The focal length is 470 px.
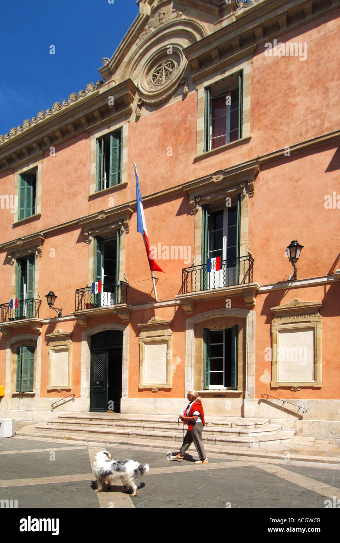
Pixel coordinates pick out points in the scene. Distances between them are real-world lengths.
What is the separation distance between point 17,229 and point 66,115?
571 cm

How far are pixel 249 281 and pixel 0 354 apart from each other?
1287 centimetres

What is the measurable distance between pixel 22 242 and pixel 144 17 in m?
10.6

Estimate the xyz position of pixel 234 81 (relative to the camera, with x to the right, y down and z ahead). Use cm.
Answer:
(211, -625, 1541)

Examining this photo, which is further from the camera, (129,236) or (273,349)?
(129,236)

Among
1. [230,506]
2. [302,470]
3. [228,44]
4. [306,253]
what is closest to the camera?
[230,506]

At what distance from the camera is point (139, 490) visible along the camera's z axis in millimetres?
7016

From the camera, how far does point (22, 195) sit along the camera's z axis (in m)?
22.0

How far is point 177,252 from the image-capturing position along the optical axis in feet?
50.8

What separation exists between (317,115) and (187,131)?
15.3 feet

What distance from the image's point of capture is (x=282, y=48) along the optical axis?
46.4 ft

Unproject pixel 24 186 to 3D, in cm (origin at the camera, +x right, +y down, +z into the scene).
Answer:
(-683, -402, 2203)

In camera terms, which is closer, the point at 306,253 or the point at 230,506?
the point at 230,506

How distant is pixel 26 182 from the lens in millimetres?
22109

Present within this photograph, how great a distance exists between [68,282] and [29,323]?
8.14ft

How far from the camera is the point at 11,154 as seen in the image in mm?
22188

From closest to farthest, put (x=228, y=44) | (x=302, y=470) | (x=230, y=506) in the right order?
(x=230, y=506), (x=302, y=470), (x=228, y=44)

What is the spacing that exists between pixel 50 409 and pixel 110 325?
4401 mm

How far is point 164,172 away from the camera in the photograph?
16.5 meters

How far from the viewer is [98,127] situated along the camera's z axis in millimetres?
19047

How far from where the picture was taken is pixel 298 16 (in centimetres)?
1384

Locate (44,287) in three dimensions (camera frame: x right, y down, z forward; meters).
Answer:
(-5.31, 0.68, 19.72)

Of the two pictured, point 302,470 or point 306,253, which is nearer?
point 302,470
